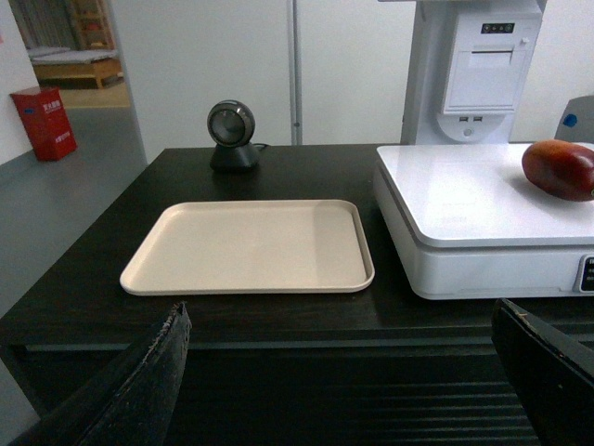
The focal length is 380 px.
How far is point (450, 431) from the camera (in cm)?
44.9
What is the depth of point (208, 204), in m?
0.610
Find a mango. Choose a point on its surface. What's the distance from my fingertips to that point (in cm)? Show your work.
Where the fingertips would meet: at (338, 316), depth ≈ 10.0 cm
Mango: at (561, 169), depth ≈ 40.2 cm
Forward = object depth - fingertip depth = 40.2 - 10.0 = 30.2 cm
Right of the fingertips ≈ 26.6 cm
Down from the fingertips ≈ -9.0 cm
Total distance = sqrt(forward^2 + right^2 + down^2) = sqrt(30.2^2 + 26.6^2 + (-9.0)^2) = 41.2 cm
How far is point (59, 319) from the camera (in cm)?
40.4
